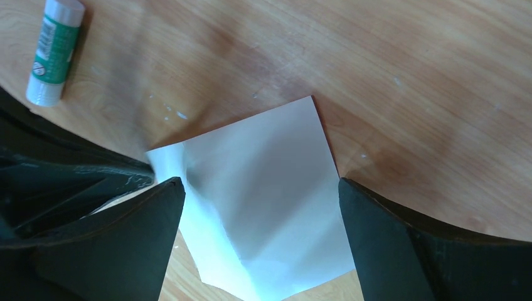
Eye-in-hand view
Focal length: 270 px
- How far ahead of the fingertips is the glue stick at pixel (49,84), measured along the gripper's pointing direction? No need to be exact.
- 8 cm
